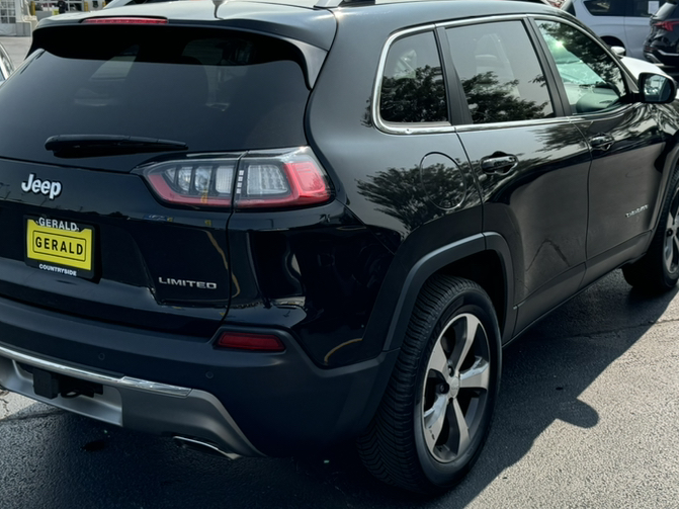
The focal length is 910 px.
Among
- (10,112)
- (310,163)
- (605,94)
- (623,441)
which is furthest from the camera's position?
(605,94)

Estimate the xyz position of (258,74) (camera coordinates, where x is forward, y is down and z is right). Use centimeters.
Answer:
(283, -56, -25)

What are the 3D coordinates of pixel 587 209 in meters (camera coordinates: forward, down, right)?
(4.21, -0.21, 1.14)

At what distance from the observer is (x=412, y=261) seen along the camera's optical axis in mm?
2957

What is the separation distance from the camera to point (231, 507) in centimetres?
328

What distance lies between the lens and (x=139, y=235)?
2744 millimetres

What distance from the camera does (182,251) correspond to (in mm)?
2690

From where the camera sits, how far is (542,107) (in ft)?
12.8

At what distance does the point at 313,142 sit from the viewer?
274 centimetres

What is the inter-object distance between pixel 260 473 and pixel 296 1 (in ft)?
5.88

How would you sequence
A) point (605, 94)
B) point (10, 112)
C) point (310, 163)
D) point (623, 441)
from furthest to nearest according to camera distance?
point (605, 94) > point (623, 441) > point (10, 112) > point (310, 163)

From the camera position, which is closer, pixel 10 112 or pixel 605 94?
pixel 10 112

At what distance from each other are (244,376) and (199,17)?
121 cm

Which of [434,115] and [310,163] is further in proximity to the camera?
[434,115]

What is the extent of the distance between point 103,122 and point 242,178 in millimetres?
578

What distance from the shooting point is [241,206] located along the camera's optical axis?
2.64 meters

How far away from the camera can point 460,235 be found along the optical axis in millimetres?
3191

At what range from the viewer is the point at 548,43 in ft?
13.5

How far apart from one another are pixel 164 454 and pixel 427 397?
3.69 feet

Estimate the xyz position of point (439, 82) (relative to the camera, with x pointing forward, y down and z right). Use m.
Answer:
(3.35, -0.63, 0.37)

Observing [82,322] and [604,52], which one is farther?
[604,52]

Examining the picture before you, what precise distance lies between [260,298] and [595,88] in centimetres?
256

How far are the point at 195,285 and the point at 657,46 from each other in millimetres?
17863
